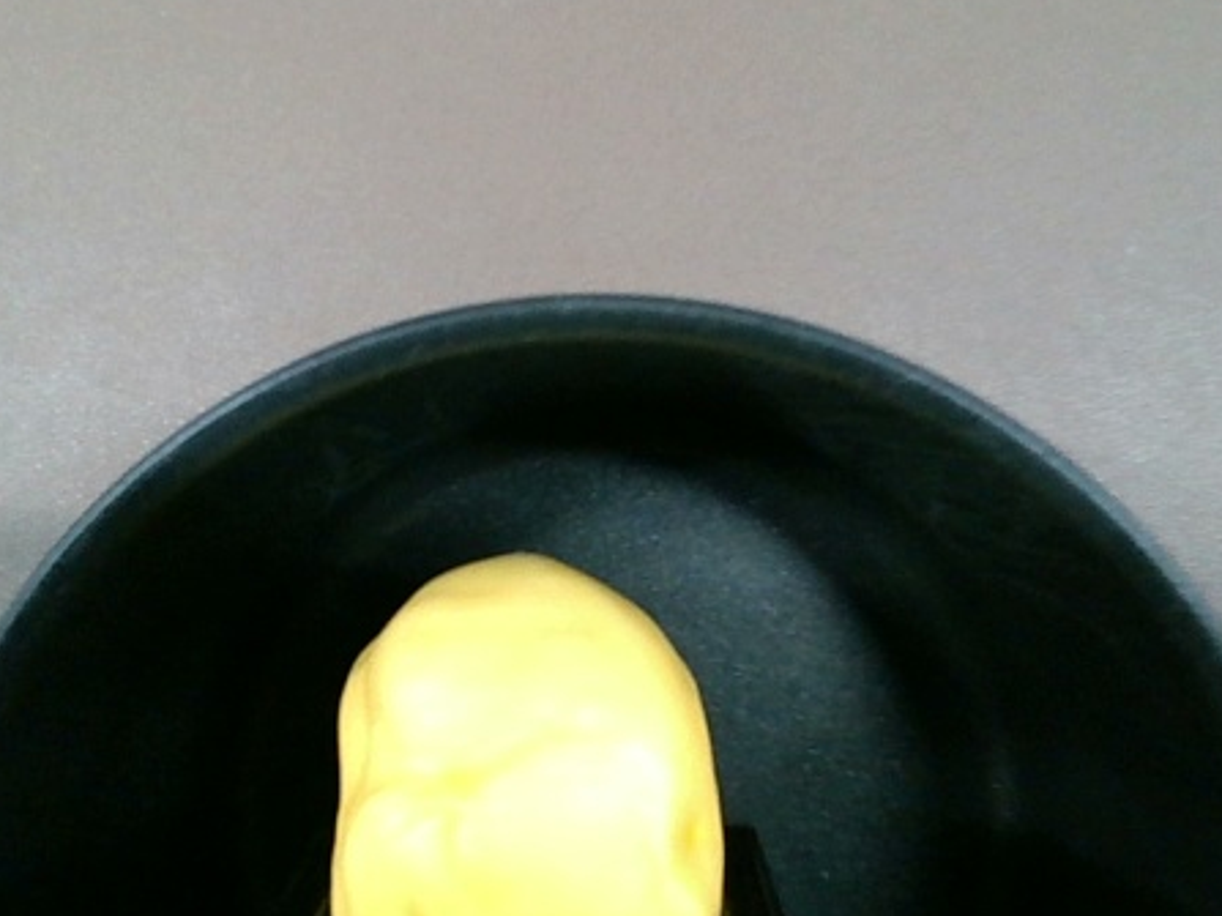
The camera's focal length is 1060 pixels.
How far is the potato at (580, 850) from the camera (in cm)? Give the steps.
True span ~ 4.8 cm
Edge pixels: (334, 850), (723, 850)
Span in the image = 723 - 334 = 389 px
Depth = focal length * true span / span in the image = 1060 * 4.8 / 389 = 13.1 cm
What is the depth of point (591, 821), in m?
0.126
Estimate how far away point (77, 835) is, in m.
0.152
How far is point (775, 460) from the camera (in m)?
0.192
